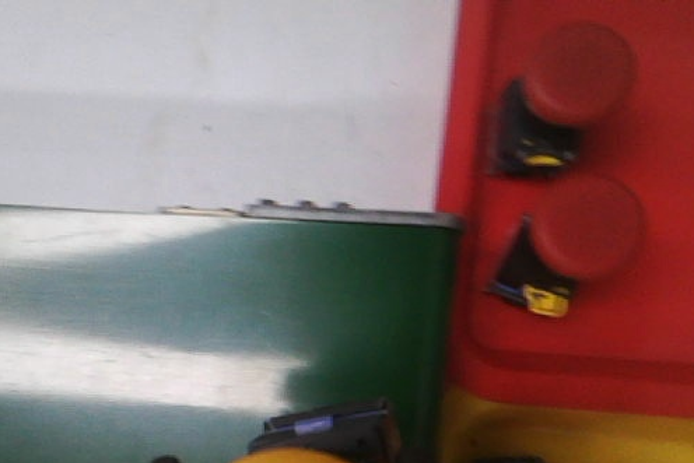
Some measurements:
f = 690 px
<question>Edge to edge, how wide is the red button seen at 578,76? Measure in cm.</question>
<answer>about 3.3 cm</answer>
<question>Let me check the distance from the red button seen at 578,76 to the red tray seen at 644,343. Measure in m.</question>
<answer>about 0.123 m</answer>
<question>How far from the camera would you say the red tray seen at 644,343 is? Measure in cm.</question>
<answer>about 29.8 cm</answer>
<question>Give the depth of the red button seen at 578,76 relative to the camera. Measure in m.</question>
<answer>about 0.239 m</answer>
